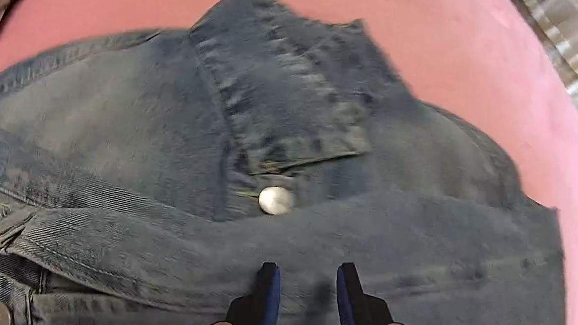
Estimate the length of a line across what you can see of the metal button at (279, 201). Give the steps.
True size ≈ 1.9 cm
Edge pixels: (258, 201), (293, 201)
Apparent size = 293 - 258 = 35 px
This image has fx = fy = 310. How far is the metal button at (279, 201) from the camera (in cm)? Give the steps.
Depth = focal length · true size / apparent size = 310 · 1.9 / 35 = 16.8 cm
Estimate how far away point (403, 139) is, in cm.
20.1
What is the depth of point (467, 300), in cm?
18.4
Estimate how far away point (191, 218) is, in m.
0.147
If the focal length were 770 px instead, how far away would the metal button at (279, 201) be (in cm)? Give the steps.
Depth = focal length · true size / apparent size = 770 · 1.9 / 35 = 41.8 cm
